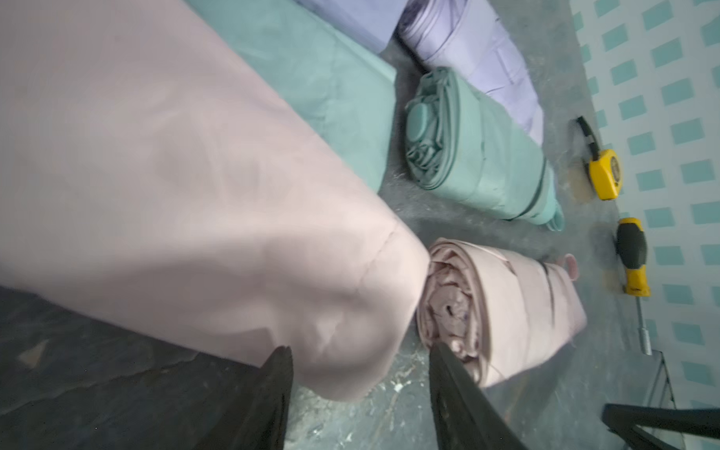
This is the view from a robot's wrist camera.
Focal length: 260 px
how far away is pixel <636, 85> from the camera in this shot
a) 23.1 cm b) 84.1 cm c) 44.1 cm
c
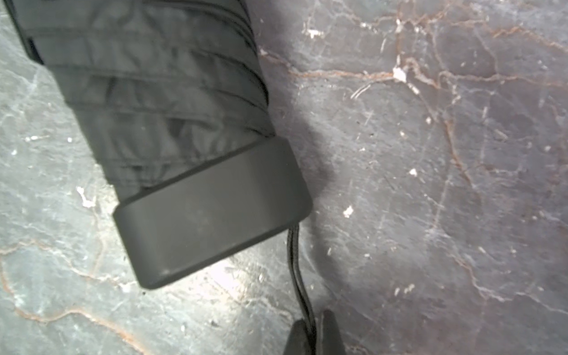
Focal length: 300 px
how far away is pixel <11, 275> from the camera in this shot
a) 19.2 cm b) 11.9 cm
b
